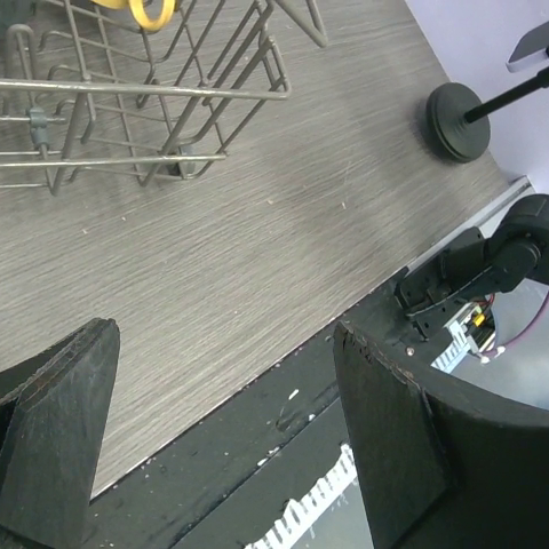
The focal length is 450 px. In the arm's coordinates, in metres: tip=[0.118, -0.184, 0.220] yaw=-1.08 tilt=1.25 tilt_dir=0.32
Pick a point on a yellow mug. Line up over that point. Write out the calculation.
Yellow mug: at (157, 25)
Spot straight below the gripper: (94, 386)
Gap right in the image ≈ 0.007 m
Gap up in the image ≈ 0.276 m
Image right, in the arm's axes = (cos(yaw), sin(yaw)) = (cos(-1.08), sin(-1.08)) = (0.471, -0.882)
Image up, in the arm's axes = (-sin(yaw), cos(yaw)) = (0.882, 0.471)
Move = gap right * image right + gap up * image up = 0.007 * (0.471, -0.882) + 0.276 * (0.882, 0.471) = (0.247, 0.124) m
Target = tip + move = (0.118, -0.184) + (0.247, 0.124) = (0.365, -0.060) m
Length of the move = sqrt(0.247^2 + 0.124^2) = 0.276 m
Lined up before the move (within 0.02 m)? 0.276 >= 0.02, so no
